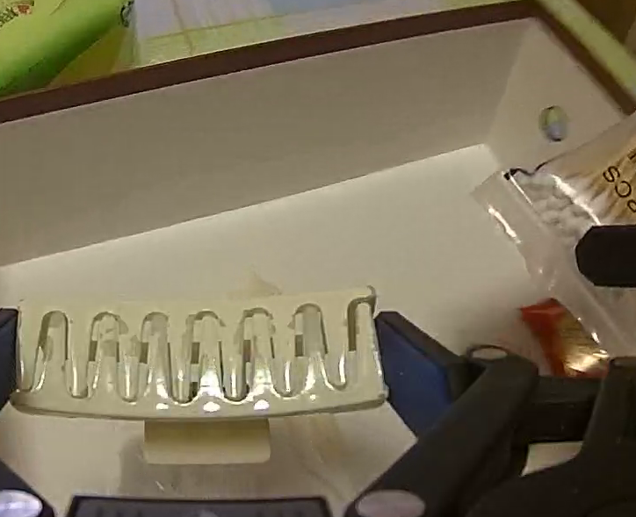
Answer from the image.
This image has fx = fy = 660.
> Roughly how far is the spot at 160,158 from the spot at 184,513 in the actual scene? Reply in plain English.
The Euclidean distance from the spot at 160,158 to the spot at 184,513 measures 26.2 cm.
> Roughly how far is the spot at 394,76 from the spot at 510,390 in the actual scene? Reply in plain English.
The Euclidean distance from the spot at 394,76 to the spot at 510,390 measures 26.2 cm.
> Roughly how far is the spot at 522,300 from the spot at 323,379 in the actual scene? Reply in plain English.
The Euclidean distance from the spot at 522,300 to the spot at 323,379 measures 25.2 cm.
> What's the camera's distance to the spot at 394,76? Reply in plain English.
The range from the camera to the spot at 394,76 is 33.0 cm.
